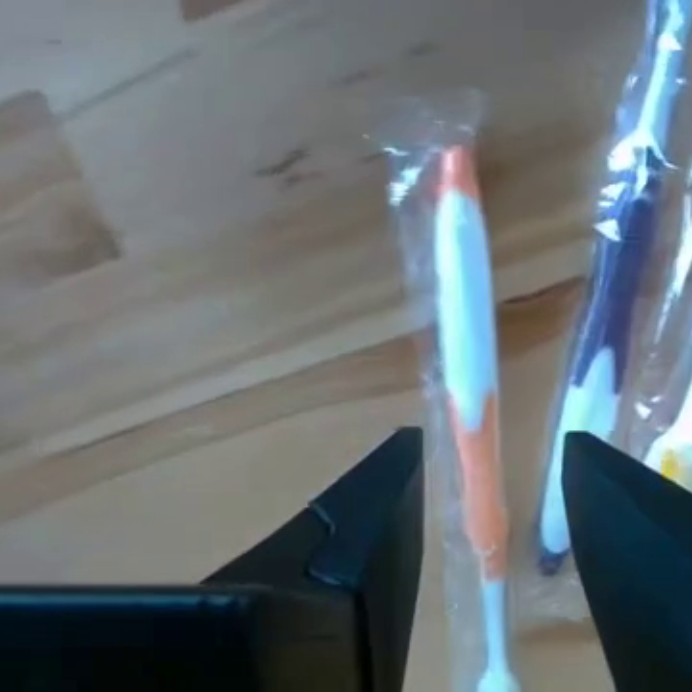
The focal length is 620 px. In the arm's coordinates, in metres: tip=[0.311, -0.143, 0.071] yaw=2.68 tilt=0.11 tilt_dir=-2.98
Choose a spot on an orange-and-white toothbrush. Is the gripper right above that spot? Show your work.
Orange-and-white toothbrush: pixel (462, 258)
Going straight down, the gripper lands at: (454, 365)
Gap right in the picture ≈ 0.002 m
Gap up in the picture ≈ 0.028 m
Picture right, in the arm's axes = (cos(yaw), sin(yaw)) = (cos(2.68), sin(2.68)) = (-0.895, 0.445)
Picture up, in the arm's axes = (-sin(yaw), cos(yaw)) = (-0.445, -0.895)
Move = gap right * picture right + gap up * picture up = 0.002 * (-0.895, 0.445) + 0.028 * (-0.445, -0.895) = (-0.014, -0.024) m
Goal = tip + move = (0.311, -0.143) + (-0.014, -0.024) = (0.297, -0.167) m
Distance to move = sqrt((-0.014)^2 + (-0.024)^2) = 0.028 m
Lined up (within 0.02 m)? 0.028 >= 0.02, so no
